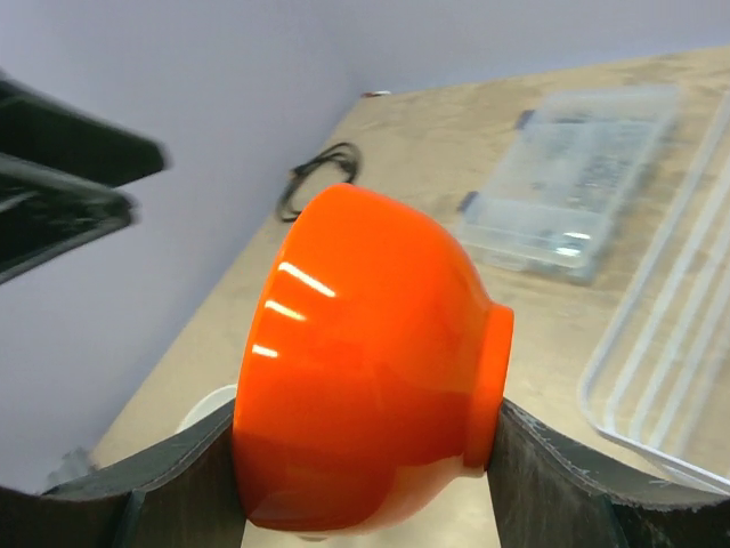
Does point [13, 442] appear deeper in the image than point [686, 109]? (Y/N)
Y
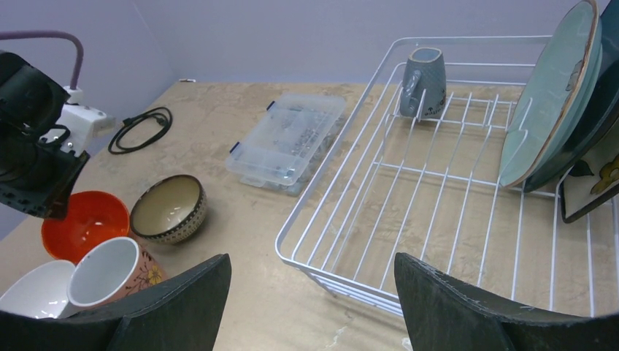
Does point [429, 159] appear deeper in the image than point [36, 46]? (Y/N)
N
